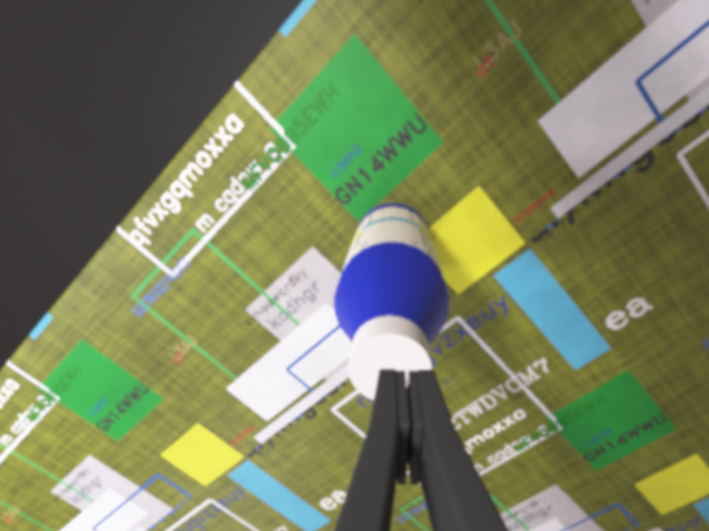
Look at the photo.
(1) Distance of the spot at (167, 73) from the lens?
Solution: 99.9 centimeters.
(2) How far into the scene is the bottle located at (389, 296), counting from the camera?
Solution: It's 14.9 centimeters away.
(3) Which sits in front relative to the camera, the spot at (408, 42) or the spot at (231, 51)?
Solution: Pretty sure it's the spot at (408, 42).
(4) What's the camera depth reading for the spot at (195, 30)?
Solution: 95.5 centimeters from the camera.
